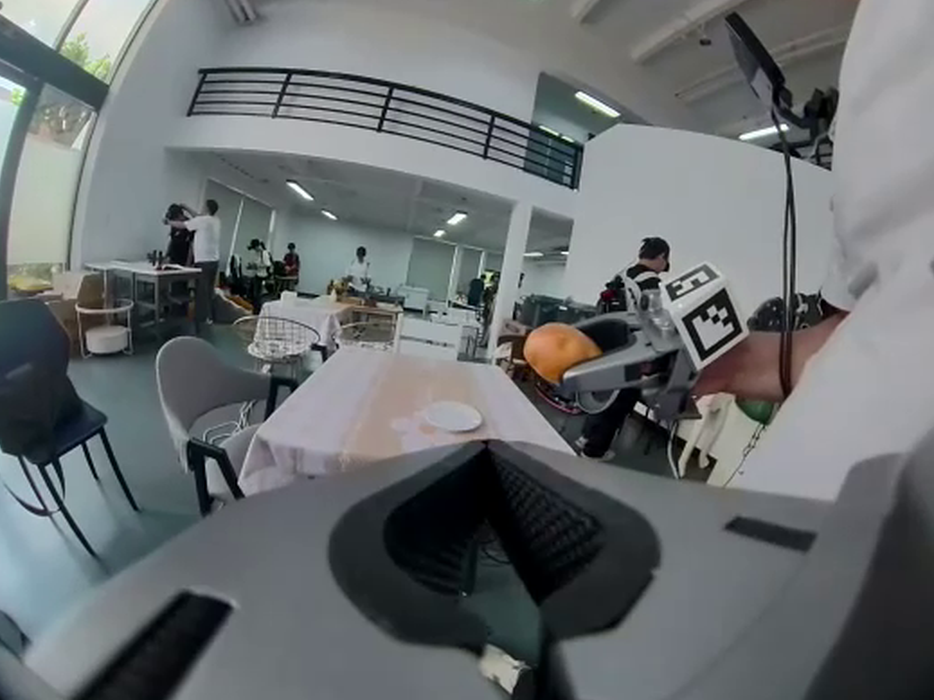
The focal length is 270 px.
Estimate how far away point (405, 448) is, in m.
0.515
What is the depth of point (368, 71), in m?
2.846
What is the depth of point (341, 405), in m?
0.615
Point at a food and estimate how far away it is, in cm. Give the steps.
Location: (553, 348)
Opposite edges: (532, 365), (582, 333)
Apparent size = √((582 - 532)² + (365 - 333)²) = 59 px
Actual size ≈ 6.4 cm
Depth = focal length · actual size / apparent size = 270 · 6.4 / 59 = 29.3 cm
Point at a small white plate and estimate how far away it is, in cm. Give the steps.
Location: (445, 414)
Opposite edges: (425, 416), (481, 416)
Apparent size = 481 - 425 = 56 px
Actual size ≈ 14.8 cm
Depth = focal length · actual size / apparent size = 270 · 14.8 / 56 = 71.4 cm
